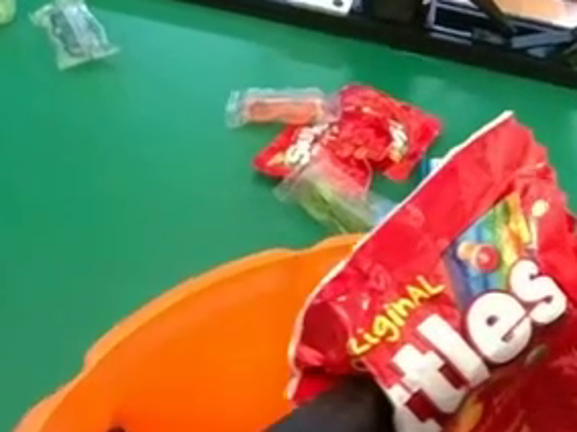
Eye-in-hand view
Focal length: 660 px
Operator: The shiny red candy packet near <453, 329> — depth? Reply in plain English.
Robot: Measured from the camera, the shiny red candy packet near <453, 329> is 9 cm away.
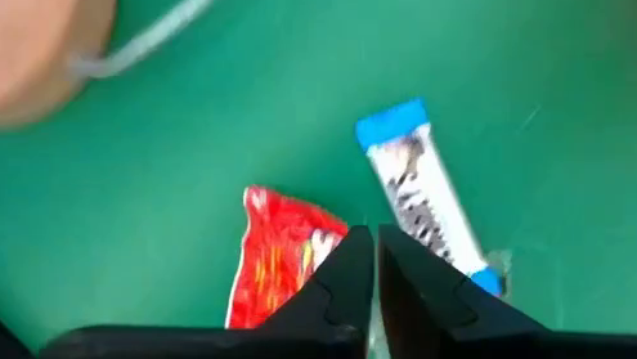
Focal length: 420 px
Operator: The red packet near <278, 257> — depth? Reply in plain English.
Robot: Measured from the camera, the red packet near <278, 257> is 19 cm away.
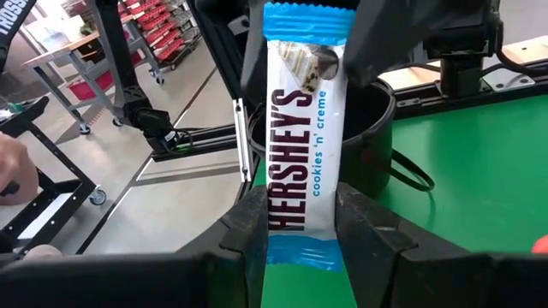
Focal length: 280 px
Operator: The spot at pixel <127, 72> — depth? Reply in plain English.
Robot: Measured from the camera, the spot at pixel <127, 72> is 54 cm away.
